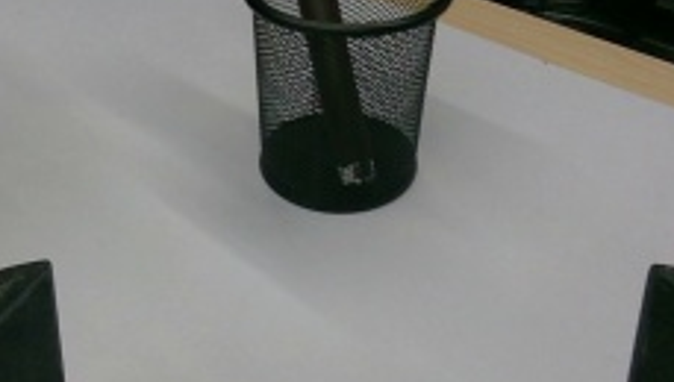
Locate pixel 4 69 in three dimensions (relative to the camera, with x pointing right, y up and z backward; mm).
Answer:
(-219, 81, -413)

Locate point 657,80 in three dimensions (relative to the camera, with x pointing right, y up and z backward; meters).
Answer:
(0.221, 0.075, -0.468)

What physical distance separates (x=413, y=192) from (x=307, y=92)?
0.282ft

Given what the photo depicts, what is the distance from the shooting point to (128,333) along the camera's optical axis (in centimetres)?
25.5

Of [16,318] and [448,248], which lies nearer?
[16,318]

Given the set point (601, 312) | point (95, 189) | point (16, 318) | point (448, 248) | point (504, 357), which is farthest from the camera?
point (95, 189)

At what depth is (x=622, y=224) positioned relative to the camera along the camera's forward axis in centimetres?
31.8

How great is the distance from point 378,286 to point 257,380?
70 mm

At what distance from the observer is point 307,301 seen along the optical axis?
27.2 centimetres

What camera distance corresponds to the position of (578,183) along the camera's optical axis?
342mm

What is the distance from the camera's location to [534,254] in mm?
300

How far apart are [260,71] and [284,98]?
19mm

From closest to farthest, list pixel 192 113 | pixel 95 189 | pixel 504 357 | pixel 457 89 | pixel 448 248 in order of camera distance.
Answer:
pixel 504 357 < pixel 448 248 < pixel 95 189 < pixel 192 113 < pixel 457 89

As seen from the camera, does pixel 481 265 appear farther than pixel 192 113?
No

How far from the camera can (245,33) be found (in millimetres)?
460

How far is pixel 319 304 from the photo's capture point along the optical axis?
27.2cm

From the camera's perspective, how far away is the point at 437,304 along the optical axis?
274 millimetres

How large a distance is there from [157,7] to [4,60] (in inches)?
4.76

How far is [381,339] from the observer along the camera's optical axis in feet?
0.85

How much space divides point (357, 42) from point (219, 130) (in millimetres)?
134

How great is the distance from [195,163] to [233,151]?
2.2 cm

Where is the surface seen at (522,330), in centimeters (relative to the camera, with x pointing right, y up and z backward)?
(7.6, -5.8, -26.5)

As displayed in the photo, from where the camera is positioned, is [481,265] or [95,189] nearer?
[481,265]
